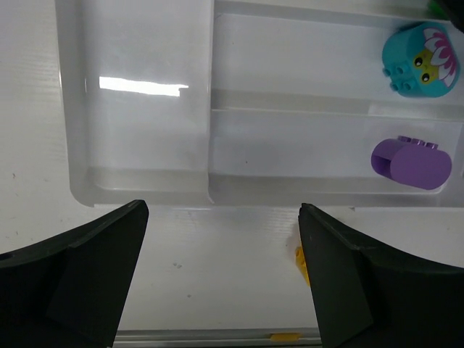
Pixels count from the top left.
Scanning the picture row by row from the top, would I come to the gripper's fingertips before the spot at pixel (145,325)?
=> yes
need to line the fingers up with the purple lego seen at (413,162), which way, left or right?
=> right
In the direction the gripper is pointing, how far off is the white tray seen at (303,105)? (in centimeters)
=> 13.8
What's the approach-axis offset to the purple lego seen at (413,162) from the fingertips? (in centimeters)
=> 9.3
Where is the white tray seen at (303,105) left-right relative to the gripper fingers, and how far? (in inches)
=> right by 2.8
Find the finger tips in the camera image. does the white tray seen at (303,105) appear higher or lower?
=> higher
